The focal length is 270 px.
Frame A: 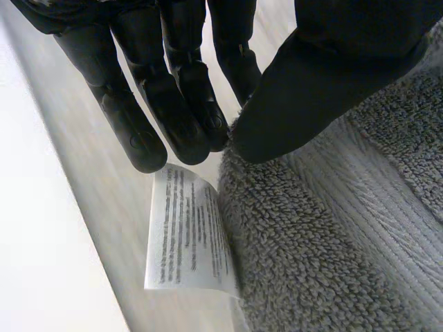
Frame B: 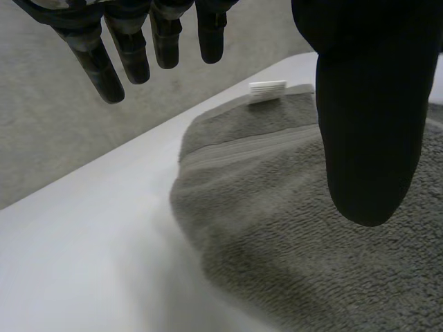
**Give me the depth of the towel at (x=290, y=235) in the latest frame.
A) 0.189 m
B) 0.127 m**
A

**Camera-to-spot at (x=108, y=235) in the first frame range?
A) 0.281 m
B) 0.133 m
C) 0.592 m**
C

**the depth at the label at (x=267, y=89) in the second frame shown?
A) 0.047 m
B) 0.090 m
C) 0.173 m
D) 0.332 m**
D

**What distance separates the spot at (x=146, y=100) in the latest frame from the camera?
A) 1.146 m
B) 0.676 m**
B

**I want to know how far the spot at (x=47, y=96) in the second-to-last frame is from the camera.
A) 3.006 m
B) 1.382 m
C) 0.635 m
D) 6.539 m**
C

